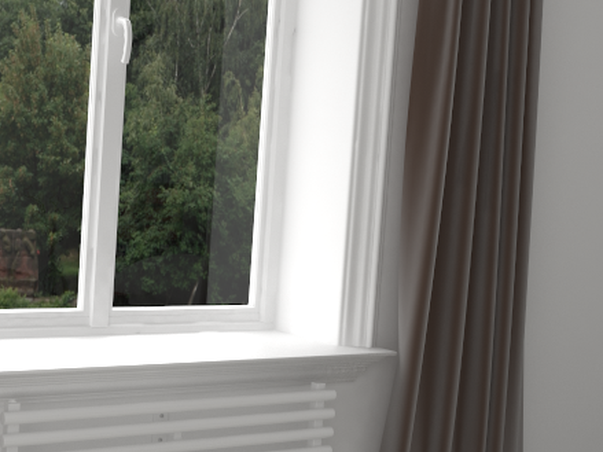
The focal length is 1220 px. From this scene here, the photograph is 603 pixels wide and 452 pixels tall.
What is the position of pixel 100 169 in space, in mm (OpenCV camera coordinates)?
(-509, -143, 3080)

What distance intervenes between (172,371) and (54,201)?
1.86 ft

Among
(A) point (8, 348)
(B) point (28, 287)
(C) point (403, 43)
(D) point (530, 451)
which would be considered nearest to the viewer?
(A) point (8, 348)

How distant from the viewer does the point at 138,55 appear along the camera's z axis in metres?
3.16

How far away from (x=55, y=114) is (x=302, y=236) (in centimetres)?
76

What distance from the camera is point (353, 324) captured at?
10.6 feet

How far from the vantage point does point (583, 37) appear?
3.65m

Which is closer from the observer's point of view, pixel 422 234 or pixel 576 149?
pixel 422 234

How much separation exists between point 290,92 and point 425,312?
2.45 ft

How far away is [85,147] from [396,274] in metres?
0.89

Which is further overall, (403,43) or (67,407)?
(403,43)

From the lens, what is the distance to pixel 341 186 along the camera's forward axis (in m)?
3.23

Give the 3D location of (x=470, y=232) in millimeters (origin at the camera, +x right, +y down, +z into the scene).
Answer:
(440, 18, 3197)

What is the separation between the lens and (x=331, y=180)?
3.26 metres

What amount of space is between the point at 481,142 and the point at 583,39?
615 millimetres

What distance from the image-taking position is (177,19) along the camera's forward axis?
10.6 ft

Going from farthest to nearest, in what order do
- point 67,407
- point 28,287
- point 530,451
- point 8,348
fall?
point 530,451 → point 28,287 → point 8,348 → point 67,407

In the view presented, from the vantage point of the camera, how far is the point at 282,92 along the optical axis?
340 centimetres

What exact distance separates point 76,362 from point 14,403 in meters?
0.19

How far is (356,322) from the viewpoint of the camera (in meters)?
3.23

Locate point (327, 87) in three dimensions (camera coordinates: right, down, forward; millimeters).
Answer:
(69, -372, 3285)

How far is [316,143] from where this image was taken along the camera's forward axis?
3316 mm
